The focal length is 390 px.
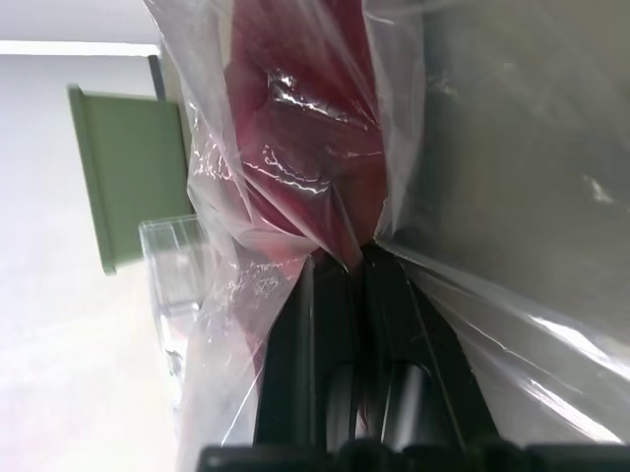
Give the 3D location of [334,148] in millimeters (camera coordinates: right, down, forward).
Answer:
(4, -21, 91)

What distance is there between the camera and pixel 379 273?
0.077 m

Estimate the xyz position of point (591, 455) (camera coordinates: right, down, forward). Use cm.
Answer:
(3.5, 2.8, 4.9)

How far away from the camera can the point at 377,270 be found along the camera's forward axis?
7.8cm

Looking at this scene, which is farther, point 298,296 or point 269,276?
point 269,276

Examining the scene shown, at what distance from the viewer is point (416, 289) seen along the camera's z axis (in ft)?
0.240

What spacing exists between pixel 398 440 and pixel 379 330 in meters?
0.020

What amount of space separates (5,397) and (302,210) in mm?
833

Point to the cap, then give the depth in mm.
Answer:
(296,129), 95 mm

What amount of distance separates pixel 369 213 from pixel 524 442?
5.9 centimetres

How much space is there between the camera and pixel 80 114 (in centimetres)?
43.7

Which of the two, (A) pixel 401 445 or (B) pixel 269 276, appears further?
(B) pixel 269 276

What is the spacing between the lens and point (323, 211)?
89 mm

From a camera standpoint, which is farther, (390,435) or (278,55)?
(278,55)

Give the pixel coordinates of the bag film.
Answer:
[227,147]

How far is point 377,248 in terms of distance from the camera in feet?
0.282

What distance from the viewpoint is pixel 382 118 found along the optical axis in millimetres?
85

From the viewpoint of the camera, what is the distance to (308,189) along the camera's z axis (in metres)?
0.091

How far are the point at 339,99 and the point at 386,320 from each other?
53 mm
